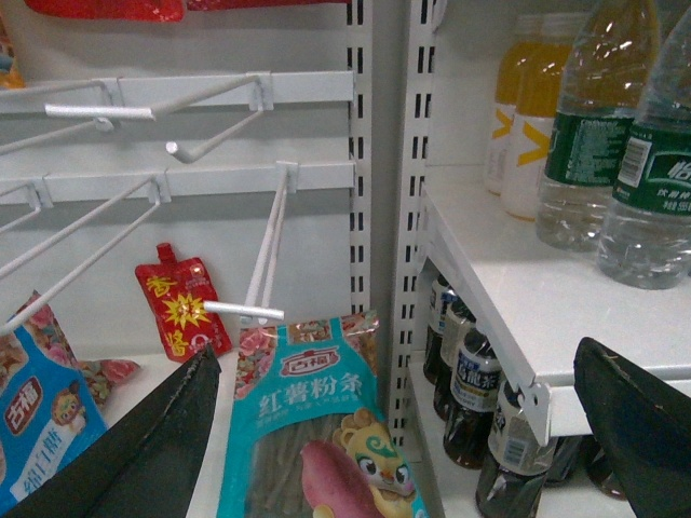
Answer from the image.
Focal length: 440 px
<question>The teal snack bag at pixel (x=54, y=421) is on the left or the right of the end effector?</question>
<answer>left</answer>
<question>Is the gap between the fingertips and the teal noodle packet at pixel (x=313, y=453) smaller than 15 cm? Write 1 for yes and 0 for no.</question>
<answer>0</answer>
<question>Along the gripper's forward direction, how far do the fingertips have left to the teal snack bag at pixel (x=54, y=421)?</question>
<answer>Roughly 17.6 cm.</answer>
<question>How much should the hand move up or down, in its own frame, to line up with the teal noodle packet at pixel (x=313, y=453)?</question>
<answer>Down 30.2 cm.</answer>
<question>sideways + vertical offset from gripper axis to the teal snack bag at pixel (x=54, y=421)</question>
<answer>Left 26.3 cm, then down 22.6 cm.</answer>
